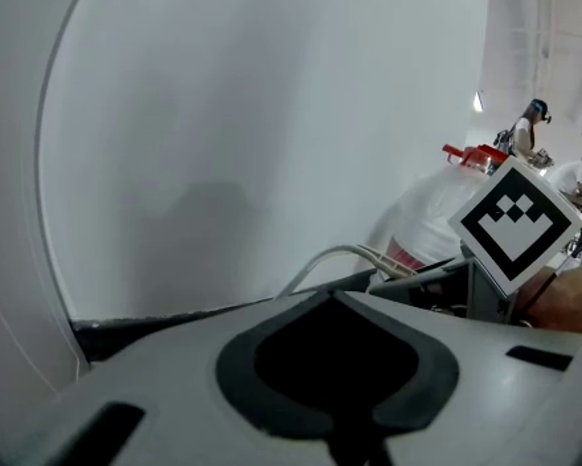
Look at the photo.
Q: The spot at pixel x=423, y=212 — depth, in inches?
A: 13.6 in
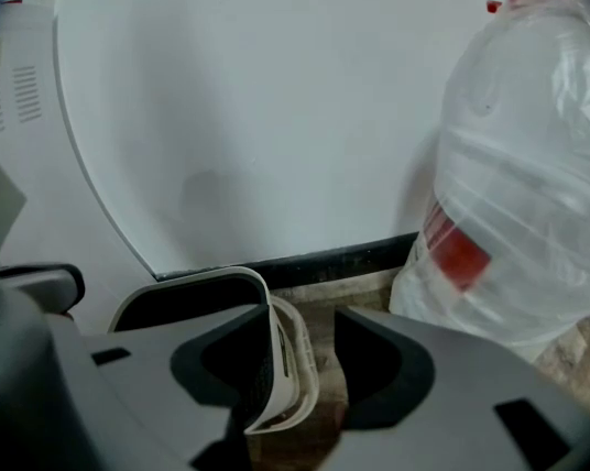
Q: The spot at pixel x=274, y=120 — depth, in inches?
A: 7.4 in
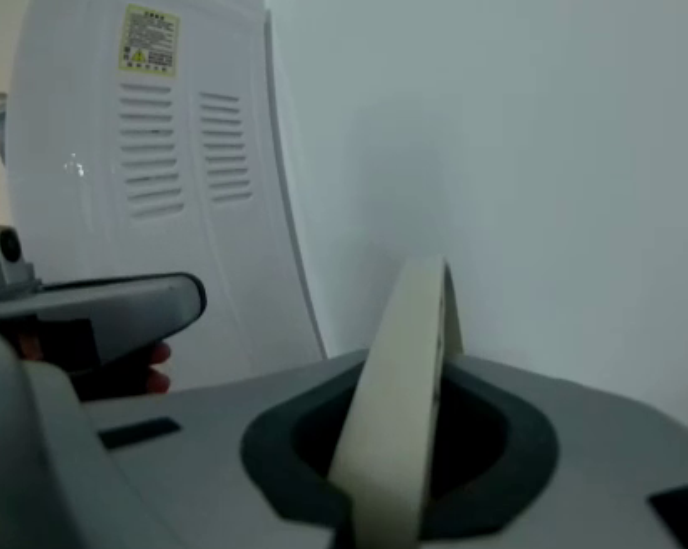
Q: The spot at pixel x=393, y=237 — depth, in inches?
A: 10.6 in
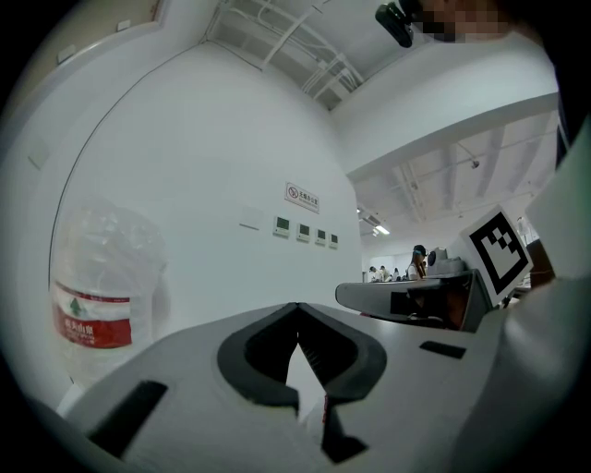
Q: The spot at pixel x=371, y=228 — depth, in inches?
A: 181.4 in
